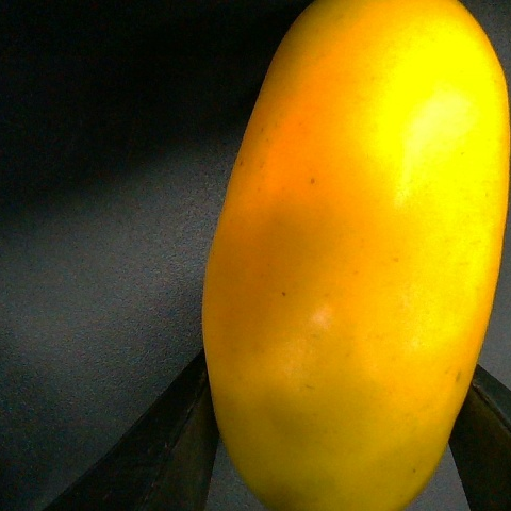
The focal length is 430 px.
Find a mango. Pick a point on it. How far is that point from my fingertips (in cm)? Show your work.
Where the fingertips would meet: at (319, 356), depth ~ 10.0 cm
Mango: at (355, 257), depth ~ 6.2 cm
Forward = object depth - fingertip depth = 6.2 - 10.0 = -3.8 cm
Right of the fingertips ~ 0.2 cm
Down from the fingertips ~ -2.3 cm
Distance = sqrt(forward**2 + right**2 + down**2) = sqrt((-3.8)**2 + 0.2**2 + (-2.3)**2) = 4.4 cm
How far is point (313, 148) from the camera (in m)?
0.063
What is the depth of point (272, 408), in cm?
6.9
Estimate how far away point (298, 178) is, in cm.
6.4
